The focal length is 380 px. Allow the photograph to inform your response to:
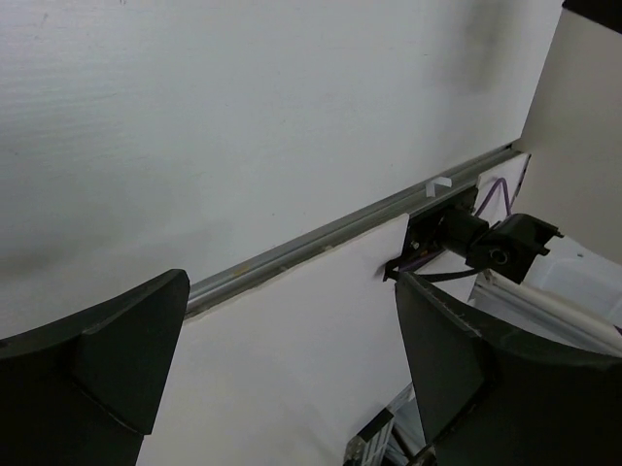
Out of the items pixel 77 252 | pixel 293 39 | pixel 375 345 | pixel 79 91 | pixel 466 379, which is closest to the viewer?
pixel 466 379

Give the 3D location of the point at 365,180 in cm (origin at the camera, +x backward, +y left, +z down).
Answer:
(-41.4, -6.8, -6.1)

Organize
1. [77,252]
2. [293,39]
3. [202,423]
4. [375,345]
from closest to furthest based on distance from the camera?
1. [77,252]
2. [293,39]
3. [202,423]
4. [375,345]

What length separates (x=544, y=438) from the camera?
0.061 m

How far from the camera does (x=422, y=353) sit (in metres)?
0.117

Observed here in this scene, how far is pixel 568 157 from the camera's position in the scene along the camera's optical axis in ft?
2.195

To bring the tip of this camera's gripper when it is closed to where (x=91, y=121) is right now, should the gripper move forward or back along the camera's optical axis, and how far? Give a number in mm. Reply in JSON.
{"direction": "forward", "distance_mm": 64}

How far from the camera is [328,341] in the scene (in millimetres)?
508

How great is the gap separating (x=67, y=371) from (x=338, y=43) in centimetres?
30.6

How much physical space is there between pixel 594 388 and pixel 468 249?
519mm

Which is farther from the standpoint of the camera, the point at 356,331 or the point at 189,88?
the point at 356,331

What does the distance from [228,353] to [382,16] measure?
34.1 cm

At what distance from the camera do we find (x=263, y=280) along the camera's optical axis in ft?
1.209

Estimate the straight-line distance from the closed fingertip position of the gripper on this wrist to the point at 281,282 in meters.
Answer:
0.237

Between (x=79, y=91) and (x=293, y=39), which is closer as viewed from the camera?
(x=79, y=91)

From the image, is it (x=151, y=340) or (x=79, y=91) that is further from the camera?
(x=79, y=91)

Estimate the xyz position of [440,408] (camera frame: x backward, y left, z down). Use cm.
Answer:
(-10.1, -3.7, 4.6)

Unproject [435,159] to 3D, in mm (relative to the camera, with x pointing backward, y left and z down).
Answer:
(-500, -174, -101)

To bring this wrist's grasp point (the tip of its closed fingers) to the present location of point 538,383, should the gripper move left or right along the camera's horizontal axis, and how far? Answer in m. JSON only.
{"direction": "right", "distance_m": 0.042}

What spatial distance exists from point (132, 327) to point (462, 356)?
0.278ft

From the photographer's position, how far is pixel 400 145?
431 mm

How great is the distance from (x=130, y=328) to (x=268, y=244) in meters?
0.252

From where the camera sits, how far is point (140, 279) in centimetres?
27.8

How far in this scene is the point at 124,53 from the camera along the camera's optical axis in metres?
0.210

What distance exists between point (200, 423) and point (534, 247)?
0.426 metres

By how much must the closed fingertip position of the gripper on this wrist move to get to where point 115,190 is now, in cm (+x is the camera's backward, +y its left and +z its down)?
(-8.9, 11.3, -4.6)

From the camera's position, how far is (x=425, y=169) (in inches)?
19.44
